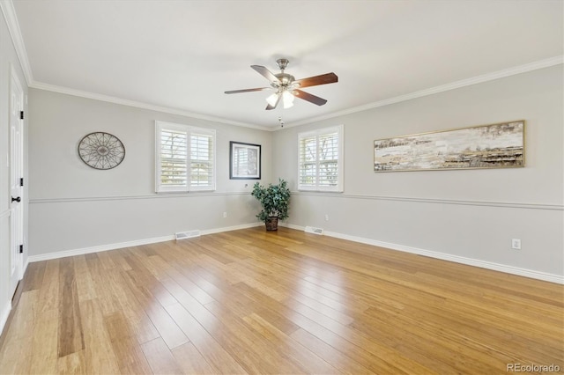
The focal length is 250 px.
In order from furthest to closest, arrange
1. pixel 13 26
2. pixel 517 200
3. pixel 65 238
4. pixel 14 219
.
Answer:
pixel 65 238, pixel 517 200, pixel 14 219, pixel 13 26

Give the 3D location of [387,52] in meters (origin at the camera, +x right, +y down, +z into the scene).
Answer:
(1.13, -1.45, 2.68)

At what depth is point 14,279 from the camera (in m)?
2.62

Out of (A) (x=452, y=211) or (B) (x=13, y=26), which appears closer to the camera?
(B) (x=13, y=26)

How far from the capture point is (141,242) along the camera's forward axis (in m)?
4.50

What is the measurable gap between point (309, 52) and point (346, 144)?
8.37 ft

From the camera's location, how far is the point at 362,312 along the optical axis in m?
2.22

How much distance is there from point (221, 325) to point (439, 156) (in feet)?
12.1

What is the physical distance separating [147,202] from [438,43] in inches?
192

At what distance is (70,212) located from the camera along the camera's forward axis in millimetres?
3842

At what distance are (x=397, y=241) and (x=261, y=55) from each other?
11.7ft

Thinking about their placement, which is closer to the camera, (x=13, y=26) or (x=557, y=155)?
(x=13, y=26)

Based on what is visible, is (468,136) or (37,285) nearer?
(37,285)

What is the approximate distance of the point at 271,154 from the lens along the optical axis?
6.62m

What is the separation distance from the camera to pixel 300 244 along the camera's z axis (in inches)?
181

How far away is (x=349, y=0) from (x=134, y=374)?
9.71 feet

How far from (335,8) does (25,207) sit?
434cm

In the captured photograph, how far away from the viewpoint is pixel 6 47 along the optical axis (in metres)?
2.15

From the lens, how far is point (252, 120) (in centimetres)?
567

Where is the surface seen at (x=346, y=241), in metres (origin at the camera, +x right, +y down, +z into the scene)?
(1.24, 1.04, 4.79)

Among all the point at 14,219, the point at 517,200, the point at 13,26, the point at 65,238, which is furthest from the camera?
the point at 65,238

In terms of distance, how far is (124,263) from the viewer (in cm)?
350

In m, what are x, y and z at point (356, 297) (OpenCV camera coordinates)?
(0.75, 1.11, 2.53)
